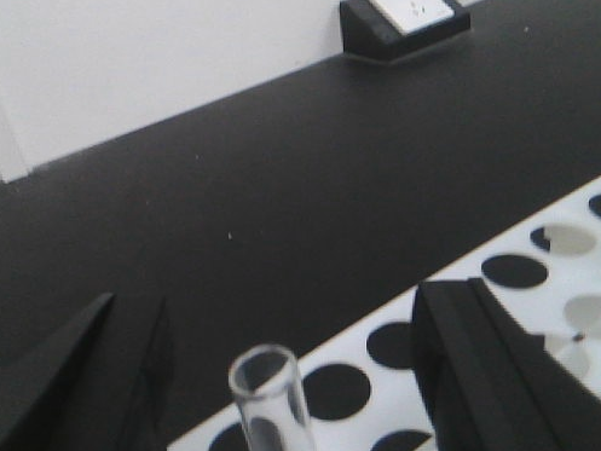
<question>What's the z-distance of the shorter tube located at (269, 420) from the camera?</question>
<answer>0.132 m</answer>
<question>is the surface at (168, 12) more distant from the lens than the surface at (572, 290)</question>
<answer>yep</answer>
<question>What's the distance to the surface at (473, 266) from the camera position?</question>
<answer>0.234 m</answer>
